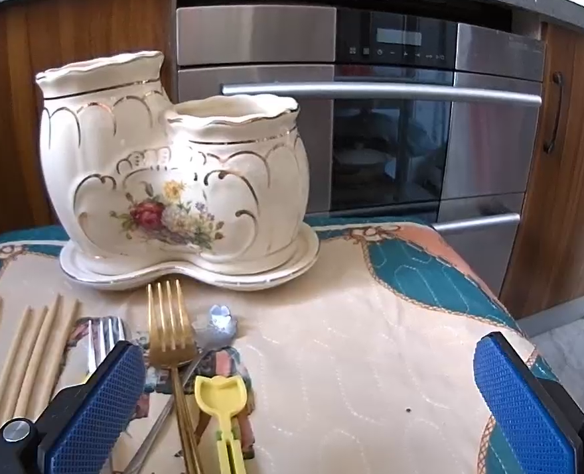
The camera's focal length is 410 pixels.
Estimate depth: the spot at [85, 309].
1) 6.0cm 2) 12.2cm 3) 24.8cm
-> 3
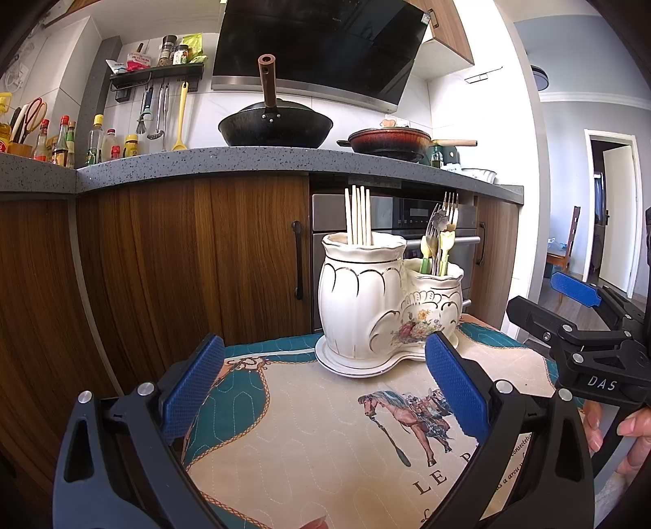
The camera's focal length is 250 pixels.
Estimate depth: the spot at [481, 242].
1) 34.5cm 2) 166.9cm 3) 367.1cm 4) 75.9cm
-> 4
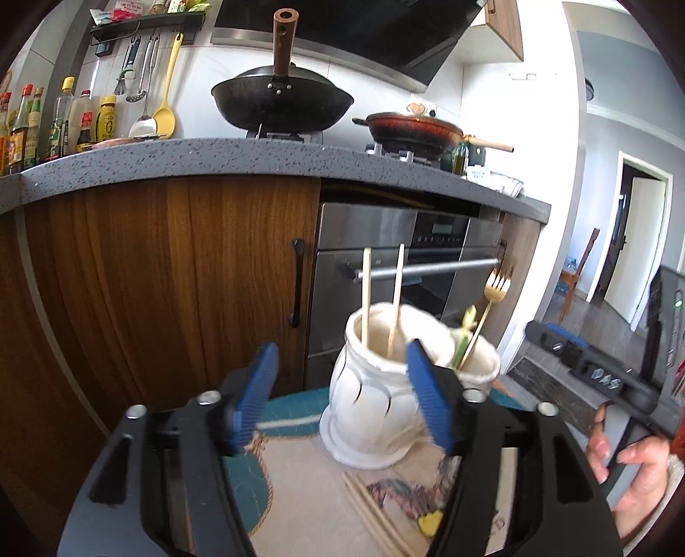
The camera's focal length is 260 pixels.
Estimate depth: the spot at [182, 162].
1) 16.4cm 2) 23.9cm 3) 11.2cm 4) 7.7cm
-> 2
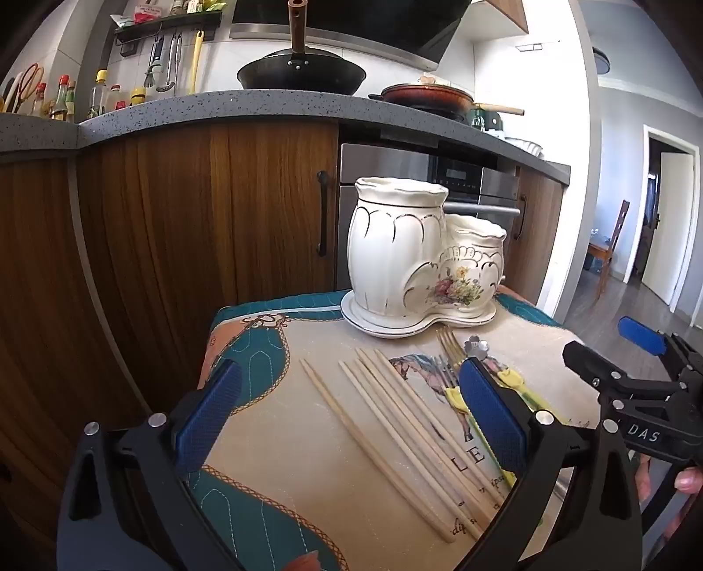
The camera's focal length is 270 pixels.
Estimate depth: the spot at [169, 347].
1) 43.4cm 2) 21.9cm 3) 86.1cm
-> 1
